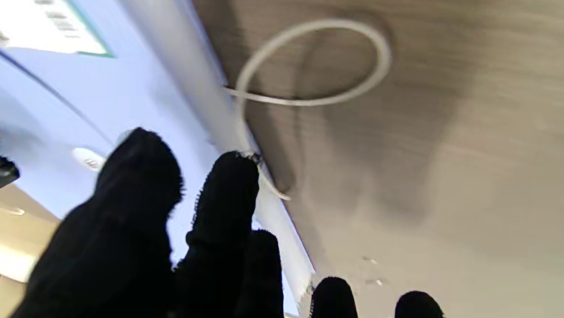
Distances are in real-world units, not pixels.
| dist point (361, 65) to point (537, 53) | 4 cm |
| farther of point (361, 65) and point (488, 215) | point (488, 215) |
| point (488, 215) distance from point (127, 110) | 16 cm |
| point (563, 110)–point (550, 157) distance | 2 cm |
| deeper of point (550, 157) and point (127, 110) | point (127, 110) |
